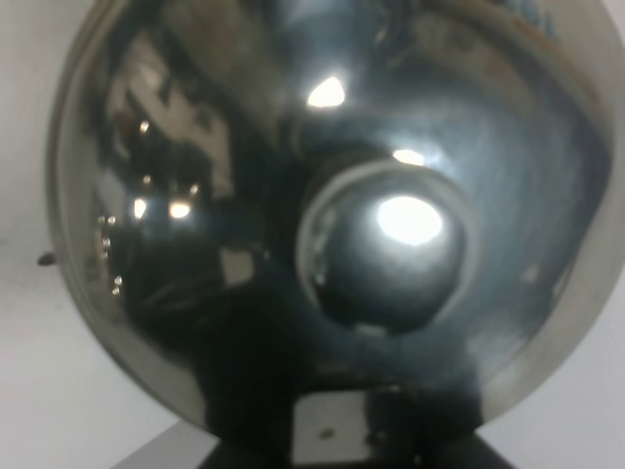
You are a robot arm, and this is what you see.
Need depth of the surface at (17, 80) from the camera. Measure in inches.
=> The surface at (17, 80) sits about 6.7 inches away.
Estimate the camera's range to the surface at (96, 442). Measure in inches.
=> The surface at (96, 442) sits about 14.9 inches away.
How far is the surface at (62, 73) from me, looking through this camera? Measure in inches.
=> Looks like 6.7 inches.
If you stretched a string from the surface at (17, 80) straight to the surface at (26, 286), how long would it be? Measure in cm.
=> Straight line: 9.7 centimeters.
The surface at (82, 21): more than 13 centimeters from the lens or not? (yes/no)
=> yes
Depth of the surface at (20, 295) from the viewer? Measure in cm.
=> Depth: 23.9 centimeters.
